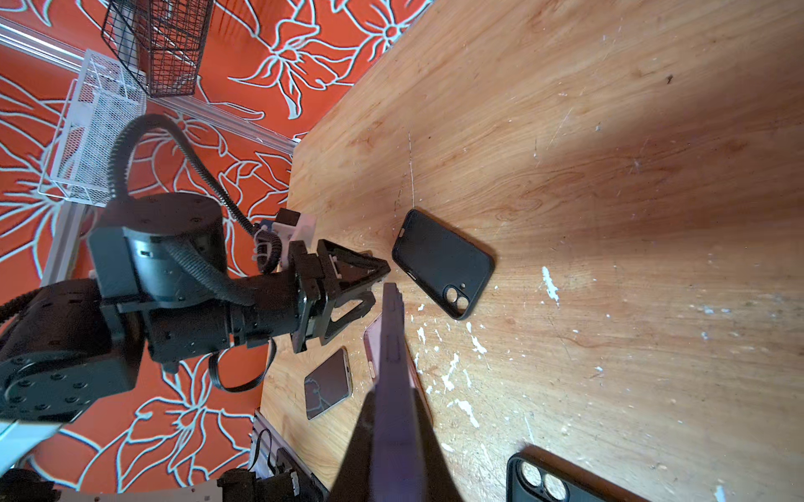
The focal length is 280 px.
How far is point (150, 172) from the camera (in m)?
0.69
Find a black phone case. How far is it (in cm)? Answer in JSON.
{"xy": [436, 257], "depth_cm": 34.2}
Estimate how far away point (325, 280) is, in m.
0.25
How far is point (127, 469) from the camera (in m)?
0.60
